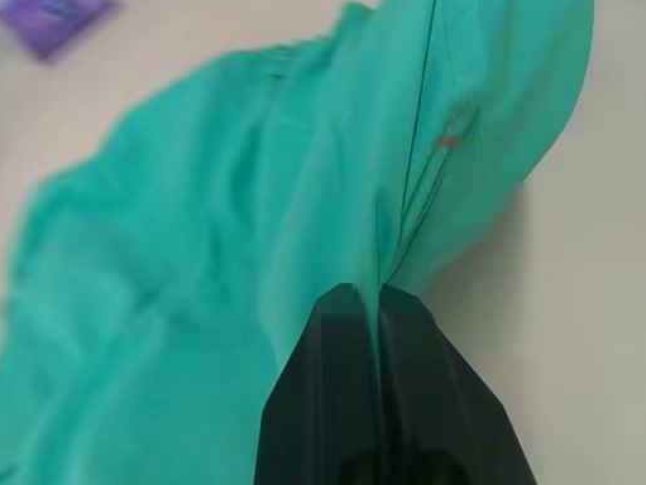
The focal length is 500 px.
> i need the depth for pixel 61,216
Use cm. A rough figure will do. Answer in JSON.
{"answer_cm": 31}
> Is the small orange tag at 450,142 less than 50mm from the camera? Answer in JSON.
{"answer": false}
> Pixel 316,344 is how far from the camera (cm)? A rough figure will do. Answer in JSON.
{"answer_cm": 7}
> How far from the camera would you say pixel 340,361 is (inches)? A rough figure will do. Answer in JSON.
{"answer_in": 3}
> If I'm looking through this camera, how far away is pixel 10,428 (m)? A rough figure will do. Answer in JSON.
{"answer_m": 0.23}
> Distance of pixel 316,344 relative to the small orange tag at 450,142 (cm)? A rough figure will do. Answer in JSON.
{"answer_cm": 6}
